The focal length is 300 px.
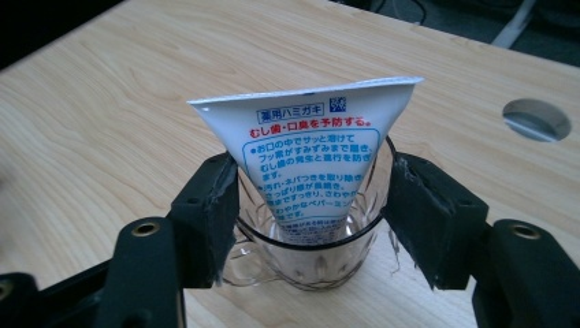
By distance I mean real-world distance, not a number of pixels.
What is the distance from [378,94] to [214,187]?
0.159 ft

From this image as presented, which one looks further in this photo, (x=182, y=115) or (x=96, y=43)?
(x=96, y=43)

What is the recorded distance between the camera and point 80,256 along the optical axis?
0.226m

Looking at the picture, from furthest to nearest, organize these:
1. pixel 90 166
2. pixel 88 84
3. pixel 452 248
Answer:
pixel 88 84, pixel 90 166, pixel 452 248

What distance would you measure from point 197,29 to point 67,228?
280 millimetres

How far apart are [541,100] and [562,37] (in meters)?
1.451

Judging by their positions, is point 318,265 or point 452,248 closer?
point 452,248

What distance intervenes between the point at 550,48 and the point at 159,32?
1544mm

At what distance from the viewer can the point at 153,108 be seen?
31.1 centimetres

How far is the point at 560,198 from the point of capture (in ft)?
0.691

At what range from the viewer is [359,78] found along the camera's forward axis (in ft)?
0.995

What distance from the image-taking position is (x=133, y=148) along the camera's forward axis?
0.282 m

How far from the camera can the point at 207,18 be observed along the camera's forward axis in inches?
15.82

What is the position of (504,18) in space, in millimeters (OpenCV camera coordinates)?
(984, -668, 1353)

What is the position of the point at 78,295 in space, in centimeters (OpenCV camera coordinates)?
(-4.5, 2.8, 6.3)

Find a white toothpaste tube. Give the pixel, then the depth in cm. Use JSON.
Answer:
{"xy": [311, 156], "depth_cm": 8.4}

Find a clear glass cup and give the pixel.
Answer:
[308,254]

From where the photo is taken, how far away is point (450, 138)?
9.83 inches

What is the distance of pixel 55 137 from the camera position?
11.91 inches
